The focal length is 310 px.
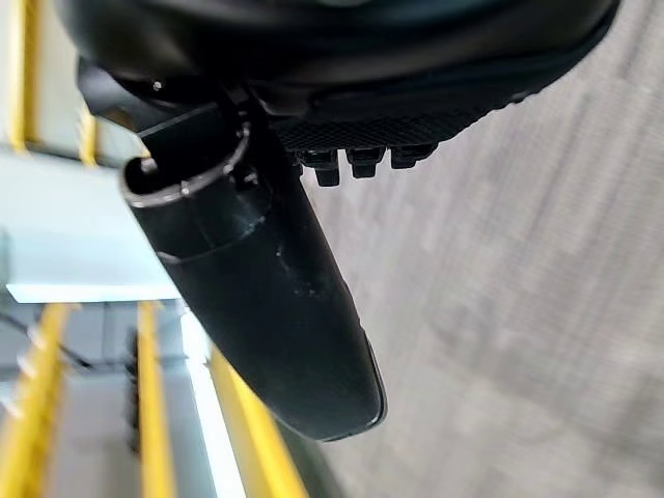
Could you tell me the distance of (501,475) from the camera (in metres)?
0.63

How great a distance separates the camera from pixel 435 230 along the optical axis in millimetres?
848

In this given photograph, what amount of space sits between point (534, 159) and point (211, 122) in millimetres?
764

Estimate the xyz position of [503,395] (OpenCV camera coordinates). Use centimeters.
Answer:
(35.4, 28.1, 64.7)

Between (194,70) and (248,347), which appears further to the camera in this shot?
(248,347)

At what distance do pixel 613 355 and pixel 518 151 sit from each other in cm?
42.9

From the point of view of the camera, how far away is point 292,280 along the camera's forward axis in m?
0.07

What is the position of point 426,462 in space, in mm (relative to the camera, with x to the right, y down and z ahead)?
(237, 505, 782)

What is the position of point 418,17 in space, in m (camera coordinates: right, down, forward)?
(0.014, -0.038, 0.049)

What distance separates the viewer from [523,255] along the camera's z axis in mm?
650

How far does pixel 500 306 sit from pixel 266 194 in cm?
72.8

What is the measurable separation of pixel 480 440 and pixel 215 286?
0.80 metres

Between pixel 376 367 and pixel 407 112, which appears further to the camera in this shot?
pixel 376 367

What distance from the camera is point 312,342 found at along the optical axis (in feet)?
0.26

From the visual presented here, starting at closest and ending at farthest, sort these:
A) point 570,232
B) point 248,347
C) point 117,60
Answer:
point 117,60, point 248,347, point 570,232

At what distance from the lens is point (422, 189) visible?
35.44 inches

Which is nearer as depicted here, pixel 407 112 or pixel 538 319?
pixel 407 112

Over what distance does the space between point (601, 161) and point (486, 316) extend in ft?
1.18

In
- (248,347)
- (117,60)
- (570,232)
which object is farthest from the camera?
(570,232)

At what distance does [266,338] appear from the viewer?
77 millimetres

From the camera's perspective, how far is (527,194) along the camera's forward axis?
0.66 meters

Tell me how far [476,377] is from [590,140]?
51.7 centimetres

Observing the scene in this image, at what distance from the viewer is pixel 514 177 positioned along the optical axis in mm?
686
